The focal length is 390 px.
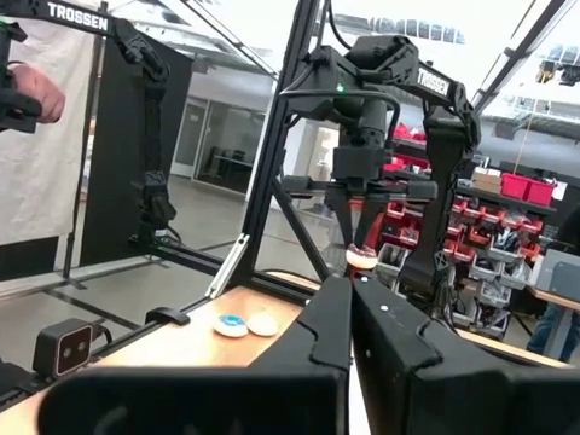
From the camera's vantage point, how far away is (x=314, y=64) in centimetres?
40.9

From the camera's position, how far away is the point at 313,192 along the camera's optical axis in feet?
1.571

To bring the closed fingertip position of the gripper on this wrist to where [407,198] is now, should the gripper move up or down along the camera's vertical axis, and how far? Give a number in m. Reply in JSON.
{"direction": "up", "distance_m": 0.041}

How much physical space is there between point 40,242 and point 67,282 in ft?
1.101

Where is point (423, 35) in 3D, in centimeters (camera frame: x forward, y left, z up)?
(359.3, -125.3, 170.3)

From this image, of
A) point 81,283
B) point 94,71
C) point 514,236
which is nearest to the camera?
point 514,236

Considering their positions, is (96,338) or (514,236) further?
(514,236)

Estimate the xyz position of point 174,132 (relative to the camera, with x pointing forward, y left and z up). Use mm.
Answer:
(3202, 922, 684)

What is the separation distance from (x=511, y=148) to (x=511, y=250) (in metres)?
2.806

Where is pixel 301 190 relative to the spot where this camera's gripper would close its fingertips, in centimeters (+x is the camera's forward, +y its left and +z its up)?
(36.9, 0.2, 5.2)

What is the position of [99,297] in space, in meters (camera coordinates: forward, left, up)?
(2.475, 1.173, -0.498)

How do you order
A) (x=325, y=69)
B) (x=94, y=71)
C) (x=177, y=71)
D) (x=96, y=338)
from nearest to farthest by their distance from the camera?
(x=325, y=69) → (x=96, y=338) → (x=94, y=71) → (x=177, y=71)

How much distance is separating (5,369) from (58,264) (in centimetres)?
212.9

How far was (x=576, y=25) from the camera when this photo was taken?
10.031ft

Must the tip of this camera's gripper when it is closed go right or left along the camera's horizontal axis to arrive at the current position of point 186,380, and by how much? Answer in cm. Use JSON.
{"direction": "left", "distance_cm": 2.6}

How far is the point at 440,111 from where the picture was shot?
62.5cm

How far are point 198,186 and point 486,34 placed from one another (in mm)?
3697

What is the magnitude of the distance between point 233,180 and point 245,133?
593 millimetres

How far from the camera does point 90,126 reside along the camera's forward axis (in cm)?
244.2

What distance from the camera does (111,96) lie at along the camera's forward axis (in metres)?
2.524

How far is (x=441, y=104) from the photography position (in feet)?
1.984

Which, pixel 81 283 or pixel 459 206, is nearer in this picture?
pixel 459 206

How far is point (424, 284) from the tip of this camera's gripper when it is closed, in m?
0.634

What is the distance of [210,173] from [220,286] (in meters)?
4.338

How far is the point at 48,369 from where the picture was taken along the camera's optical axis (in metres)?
0.397

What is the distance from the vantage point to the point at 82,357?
429 millimetres

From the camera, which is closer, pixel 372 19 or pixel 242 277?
pixel 242 277
